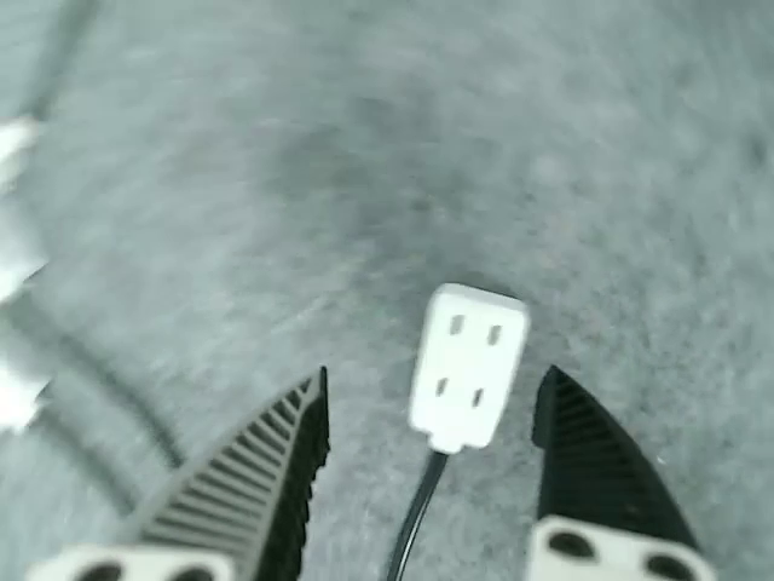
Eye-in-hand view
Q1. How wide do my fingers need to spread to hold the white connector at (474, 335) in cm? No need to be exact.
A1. Close to 3 cm.

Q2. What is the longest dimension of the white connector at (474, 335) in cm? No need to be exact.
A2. I'd say 5 cm.

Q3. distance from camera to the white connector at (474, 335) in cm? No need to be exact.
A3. Its depth is about 16 cm.

